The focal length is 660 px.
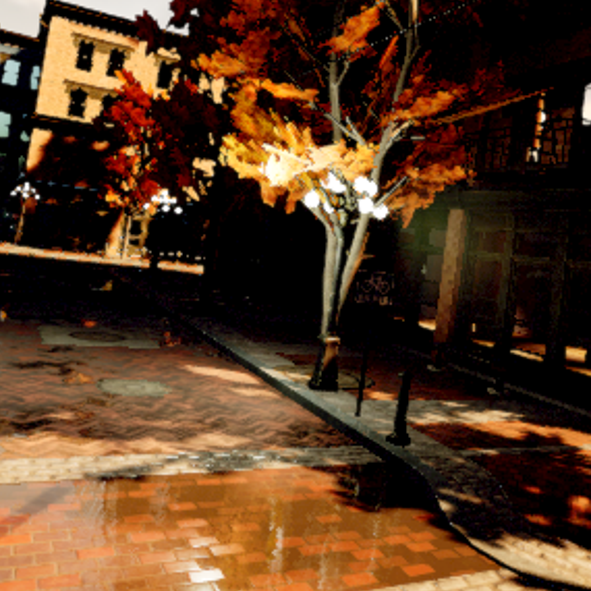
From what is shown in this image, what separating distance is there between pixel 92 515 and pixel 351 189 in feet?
20.7

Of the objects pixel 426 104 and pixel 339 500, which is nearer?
pixel 339 500

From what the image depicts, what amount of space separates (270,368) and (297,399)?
5.95ft

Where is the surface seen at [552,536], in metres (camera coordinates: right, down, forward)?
(2.41, 2.19, 6.15)

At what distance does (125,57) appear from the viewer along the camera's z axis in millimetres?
43548

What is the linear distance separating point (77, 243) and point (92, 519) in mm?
40356

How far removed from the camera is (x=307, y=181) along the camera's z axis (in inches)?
458

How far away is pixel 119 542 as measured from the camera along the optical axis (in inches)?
218

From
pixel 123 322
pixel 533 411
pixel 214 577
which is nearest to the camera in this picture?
pixel 214 577

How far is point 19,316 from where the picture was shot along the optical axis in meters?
16.0

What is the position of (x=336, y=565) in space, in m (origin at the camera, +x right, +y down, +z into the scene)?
(0.37, 2.02, 5.39)

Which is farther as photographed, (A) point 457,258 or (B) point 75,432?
(A) point 457,258

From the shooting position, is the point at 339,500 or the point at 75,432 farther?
the point at 75,432

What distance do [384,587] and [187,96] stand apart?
1480cm

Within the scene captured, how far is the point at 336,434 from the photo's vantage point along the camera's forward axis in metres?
8.99

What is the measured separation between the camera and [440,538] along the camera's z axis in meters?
6.01

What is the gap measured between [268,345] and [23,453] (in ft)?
25.6

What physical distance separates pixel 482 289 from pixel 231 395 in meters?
12.6

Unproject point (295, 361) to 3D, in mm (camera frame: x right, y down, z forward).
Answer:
(105, 1201, 13268)

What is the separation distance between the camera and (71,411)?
891 centimetres

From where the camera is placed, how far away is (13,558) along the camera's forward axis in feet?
17.0

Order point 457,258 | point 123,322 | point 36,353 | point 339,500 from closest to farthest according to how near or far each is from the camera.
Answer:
point 339,500
point 36,353
point 457,258
point 123,322

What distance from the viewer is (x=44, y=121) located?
42.1 metres
